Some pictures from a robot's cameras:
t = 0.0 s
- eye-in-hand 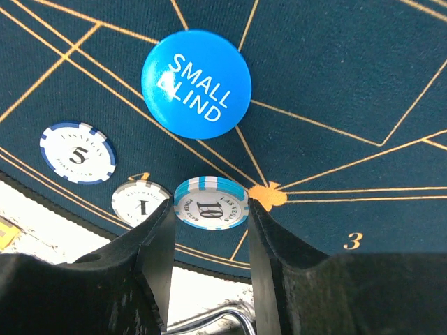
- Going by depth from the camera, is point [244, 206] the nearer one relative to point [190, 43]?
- nope
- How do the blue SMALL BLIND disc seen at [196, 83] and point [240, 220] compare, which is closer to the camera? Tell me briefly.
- That would be the blue SMALL BLIND disc seen at [196, 83].
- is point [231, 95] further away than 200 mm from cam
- nope
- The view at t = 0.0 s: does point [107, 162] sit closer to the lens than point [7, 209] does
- yep
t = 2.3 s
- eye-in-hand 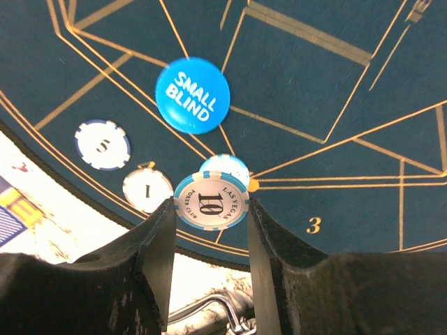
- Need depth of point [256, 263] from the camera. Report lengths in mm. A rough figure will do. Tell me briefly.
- 99 mm, roughly.
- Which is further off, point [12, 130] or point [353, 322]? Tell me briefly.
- I'd go with point [12, 130].
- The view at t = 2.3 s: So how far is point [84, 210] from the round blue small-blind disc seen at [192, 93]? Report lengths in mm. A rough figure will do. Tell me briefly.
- My estimate is 143 mm.
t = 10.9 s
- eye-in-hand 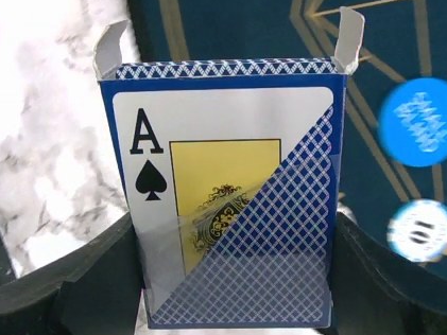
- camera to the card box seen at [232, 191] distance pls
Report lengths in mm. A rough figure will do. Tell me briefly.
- It's about 121 mm away.
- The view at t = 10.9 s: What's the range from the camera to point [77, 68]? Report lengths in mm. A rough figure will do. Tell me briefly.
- Estimated at 224 mm.
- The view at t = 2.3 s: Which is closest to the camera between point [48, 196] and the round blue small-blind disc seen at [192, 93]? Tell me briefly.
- The round blue small-blind disc seen at [192, 93], by the look of it.
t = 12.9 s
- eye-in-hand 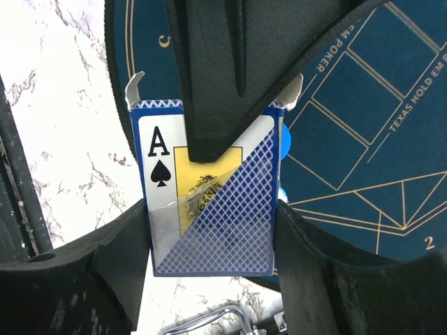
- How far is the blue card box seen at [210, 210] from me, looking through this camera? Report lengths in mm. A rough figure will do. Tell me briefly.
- The depth is 132 mm.
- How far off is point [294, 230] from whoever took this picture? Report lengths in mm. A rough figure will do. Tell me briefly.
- I'd say 96 mm.
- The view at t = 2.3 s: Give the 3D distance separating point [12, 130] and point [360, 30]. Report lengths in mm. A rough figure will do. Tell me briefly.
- 251 mm or so.
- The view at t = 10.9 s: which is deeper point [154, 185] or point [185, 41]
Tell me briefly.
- Point [185, 41] is the farther one.
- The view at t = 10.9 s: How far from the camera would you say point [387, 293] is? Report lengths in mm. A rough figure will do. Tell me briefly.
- Approximately 75 mm.
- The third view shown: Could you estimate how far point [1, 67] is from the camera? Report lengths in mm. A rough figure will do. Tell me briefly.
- Depth: 223 mm.
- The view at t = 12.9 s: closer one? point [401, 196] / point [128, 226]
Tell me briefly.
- That would be point [128, 226].
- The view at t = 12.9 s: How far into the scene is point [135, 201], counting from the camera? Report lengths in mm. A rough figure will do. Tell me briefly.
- It's roughly 293 mm from the lens.
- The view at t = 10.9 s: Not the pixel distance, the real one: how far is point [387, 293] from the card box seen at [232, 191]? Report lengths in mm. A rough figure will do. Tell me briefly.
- Around 56 mm.
